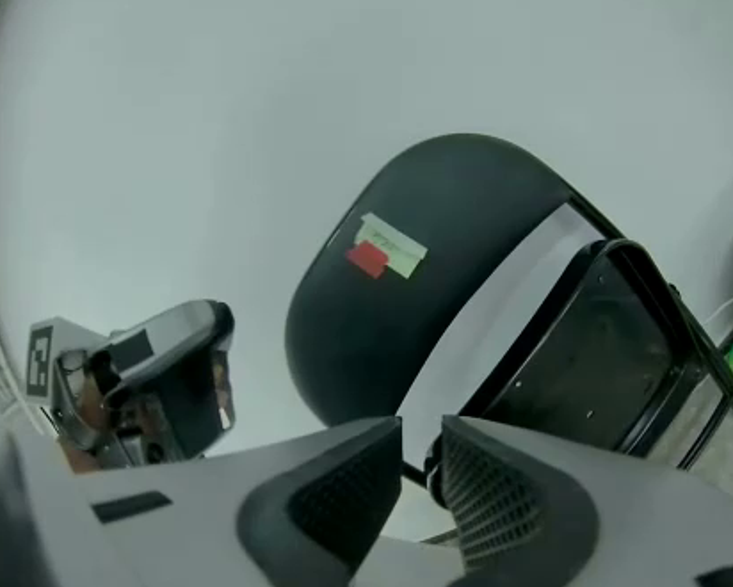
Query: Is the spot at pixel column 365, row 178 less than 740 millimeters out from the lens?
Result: Yes
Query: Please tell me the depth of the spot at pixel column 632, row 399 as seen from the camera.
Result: 318 millimeters
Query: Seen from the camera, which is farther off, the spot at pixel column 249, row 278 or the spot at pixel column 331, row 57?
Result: The spot at pixel column 249, row 278
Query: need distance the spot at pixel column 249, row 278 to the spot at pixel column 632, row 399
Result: 706 millimeters
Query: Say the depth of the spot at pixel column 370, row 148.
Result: 341 millimeters
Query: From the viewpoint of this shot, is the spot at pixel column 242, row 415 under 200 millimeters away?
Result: No
